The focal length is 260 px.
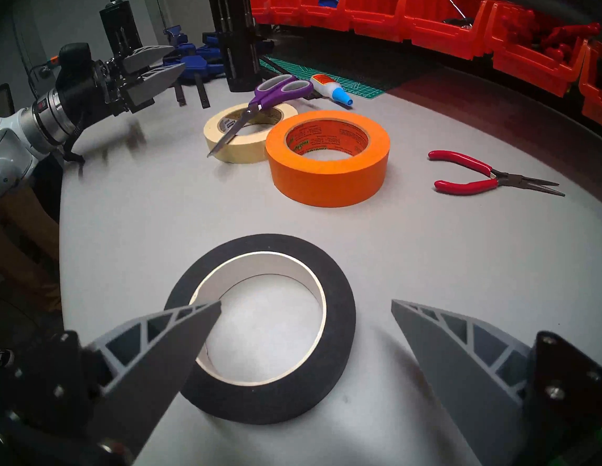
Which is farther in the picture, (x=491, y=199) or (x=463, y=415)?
(x=491, y=199)

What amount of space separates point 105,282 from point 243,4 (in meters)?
0.42

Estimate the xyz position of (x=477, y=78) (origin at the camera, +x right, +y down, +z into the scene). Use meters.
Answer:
(0.339, -0.300, 0.426)

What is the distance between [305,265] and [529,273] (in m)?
0.17

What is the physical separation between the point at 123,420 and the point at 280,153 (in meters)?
0.21

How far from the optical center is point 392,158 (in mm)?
266

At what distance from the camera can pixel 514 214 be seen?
0.656 feet

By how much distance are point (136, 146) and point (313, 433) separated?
1.319 feet

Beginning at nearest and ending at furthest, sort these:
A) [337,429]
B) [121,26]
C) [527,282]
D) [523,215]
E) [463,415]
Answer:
[463,415]
[337,429]
[527,282]
[523,215]
[121,26]

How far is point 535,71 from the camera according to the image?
0.618 ft

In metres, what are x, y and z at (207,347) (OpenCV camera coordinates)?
(-0.058, 0.071, 0.153)

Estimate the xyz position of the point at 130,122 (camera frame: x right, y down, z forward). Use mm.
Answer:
(-299, -193, 410)

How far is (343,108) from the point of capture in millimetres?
357

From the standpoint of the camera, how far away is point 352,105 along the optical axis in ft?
1.18

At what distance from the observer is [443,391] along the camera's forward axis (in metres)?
0.07

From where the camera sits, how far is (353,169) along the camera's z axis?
0.652 ft

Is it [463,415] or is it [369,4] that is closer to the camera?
[463,415]

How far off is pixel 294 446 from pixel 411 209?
190 mm

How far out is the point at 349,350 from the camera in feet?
0.40

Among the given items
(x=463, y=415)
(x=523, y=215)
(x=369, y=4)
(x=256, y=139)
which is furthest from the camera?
(x=369, y=4)

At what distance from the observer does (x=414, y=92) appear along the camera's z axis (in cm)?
38.1

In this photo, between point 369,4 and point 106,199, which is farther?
point 369,4

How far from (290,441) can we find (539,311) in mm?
177
